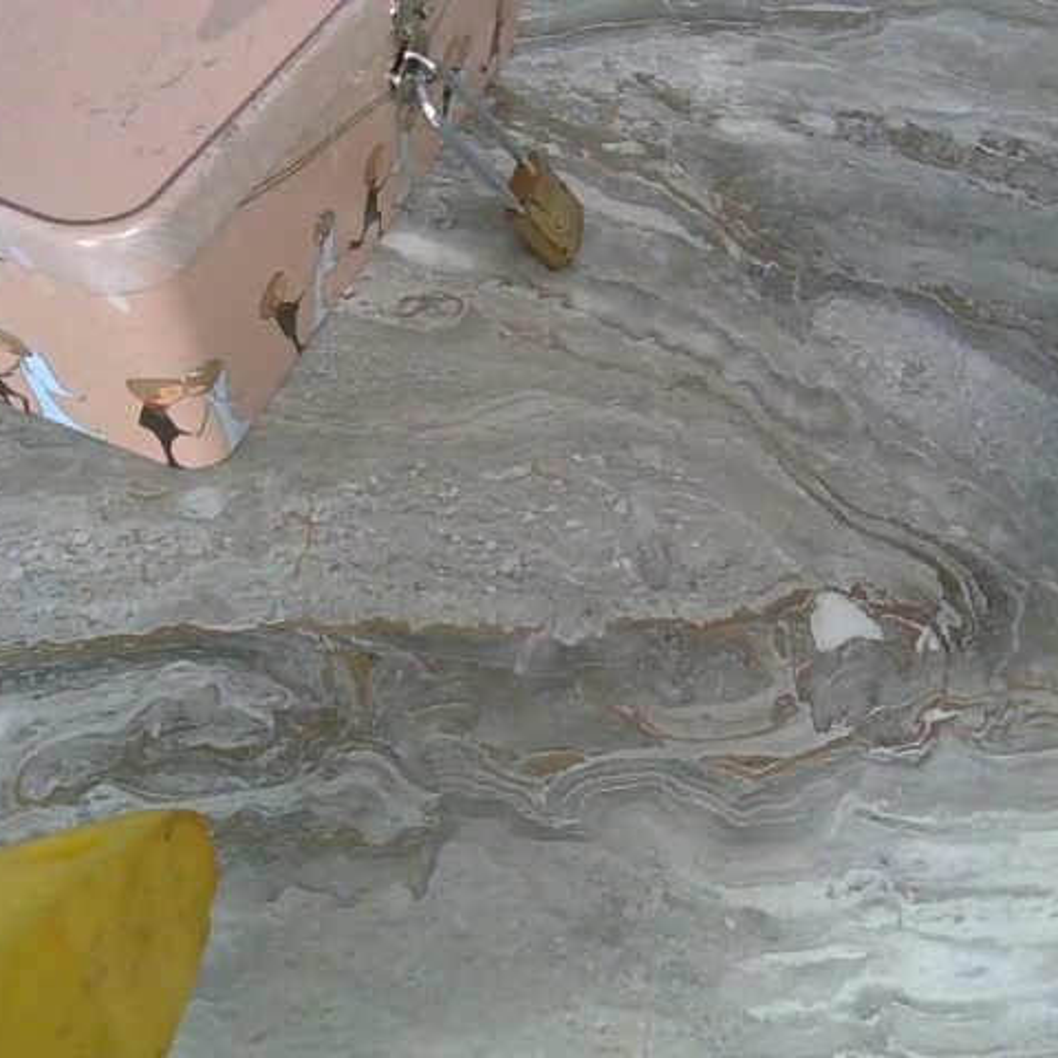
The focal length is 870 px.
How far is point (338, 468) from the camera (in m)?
0.242
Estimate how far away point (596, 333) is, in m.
0.285
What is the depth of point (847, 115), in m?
0.376
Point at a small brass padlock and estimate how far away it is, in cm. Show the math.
Location: (547, 219)
Opposite edges: (516, 170), (575, 252)
Size in the image = √((575 − 516)² + (252 − 170)²) = 101 px
True size ≈ 3.2 cm
Distance = focal length × true size ÷ size in the image = 870 × 3.2 ÷ 101 = 27.6 cm
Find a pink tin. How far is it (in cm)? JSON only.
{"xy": [157, 186], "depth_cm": 16.8}
